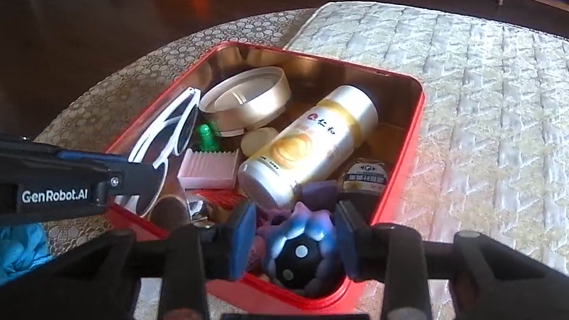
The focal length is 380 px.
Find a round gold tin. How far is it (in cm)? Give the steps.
Pixel: (249, 99)
Opposite edges: (208, 121), (287, 81)
Apparent size = sqrt((287 - 208)^2 + (121 - 81)^2) = 89 px
Real size: about 6.8 cm
Distance = focal length * real size / apparent size = 380 * 6.8 / 89 = 29.0 cm
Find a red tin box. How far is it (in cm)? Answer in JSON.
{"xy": [409, 140], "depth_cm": 22.5}
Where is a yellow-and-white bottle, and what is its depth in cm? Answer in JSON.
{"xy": [310, 145], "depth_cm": 24.4}
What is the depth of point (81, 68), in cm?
145.0
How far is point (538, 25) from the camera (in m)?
1.29
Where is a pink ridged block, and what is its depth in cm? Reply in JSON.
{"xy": [210, 168], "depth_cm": 26.9}
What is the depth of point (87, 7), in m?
1.96
